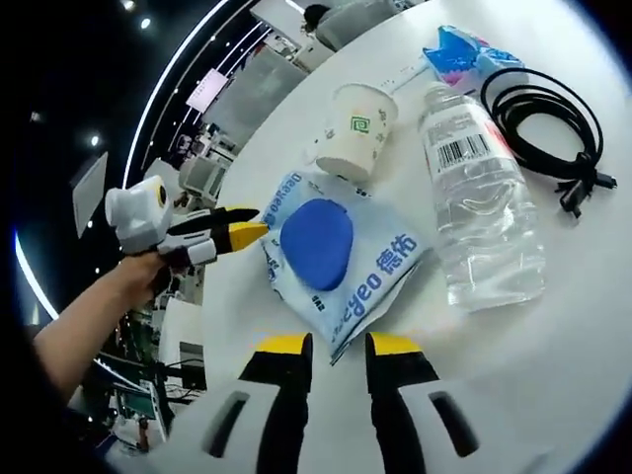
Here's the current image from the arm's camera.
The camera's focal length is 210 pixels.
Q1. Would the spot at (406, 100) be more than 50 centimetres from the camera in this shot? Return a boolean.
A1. False

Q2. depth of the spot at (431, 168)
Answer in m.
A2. The depth is 0.107 metres.

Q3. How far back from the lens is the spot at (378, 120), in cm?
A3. About 17.2 centimetres.

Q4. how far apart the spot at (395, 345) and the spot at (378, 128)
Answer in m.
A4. My estimate is 0.179 metres.

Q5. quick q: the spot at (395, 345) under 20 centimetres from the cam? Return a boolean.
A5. True

